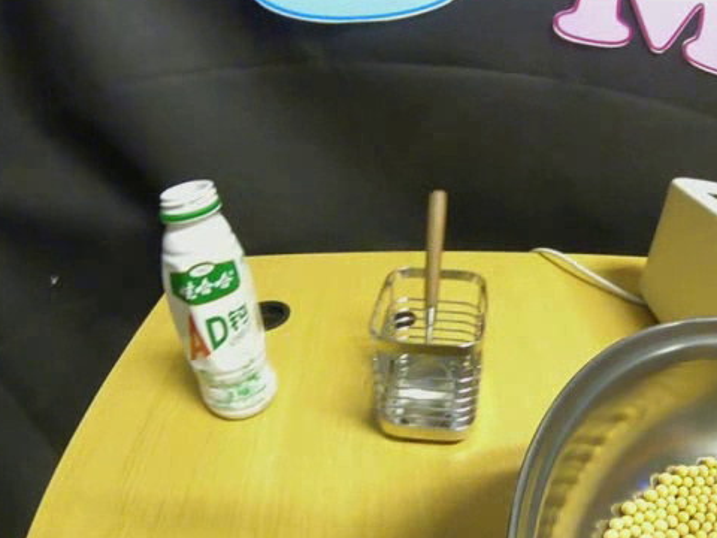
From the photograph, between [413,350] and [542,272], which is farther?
[542,272]

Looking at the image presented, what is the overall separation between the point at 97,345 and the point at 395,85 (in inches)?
24.03

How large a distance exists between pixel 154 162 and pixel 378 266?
0.343 m

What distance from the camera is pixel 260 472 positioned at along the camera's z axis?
30.2 centimetres

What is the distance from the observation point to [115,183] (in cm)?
59.4

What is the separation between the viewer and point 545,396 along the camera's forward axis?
1.209 feet

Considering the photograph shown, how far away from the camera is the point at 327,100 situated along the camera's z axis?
59.3 centimetres

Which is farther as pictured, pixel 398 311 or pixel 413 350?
pixel 398 311

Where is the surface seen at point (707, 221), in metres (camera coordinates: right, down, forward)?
(0.307, -0.065, 0.356)

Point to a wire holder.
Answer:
(430, 356)

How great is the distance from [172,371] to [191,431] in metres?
0.086

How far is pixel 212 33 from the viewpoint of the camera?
0.519 m

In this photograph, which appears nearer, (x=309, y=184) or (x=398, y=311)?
(x=398, y=311)

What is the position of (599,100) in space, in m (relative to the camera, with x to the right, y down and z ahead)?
(0.319, -0.290, 0.593)

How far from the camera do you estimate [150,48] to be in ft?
1.676

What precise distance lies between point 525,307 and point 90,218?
1.936 feet

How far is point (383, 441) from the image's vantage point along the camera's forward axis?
32.8cm

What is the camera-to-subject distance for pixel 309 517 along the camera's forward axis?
0.872 feet

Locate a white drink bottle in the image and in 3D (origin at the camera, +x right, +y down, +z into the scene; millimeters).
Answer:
(215, 304), at (-93, 22, 303)
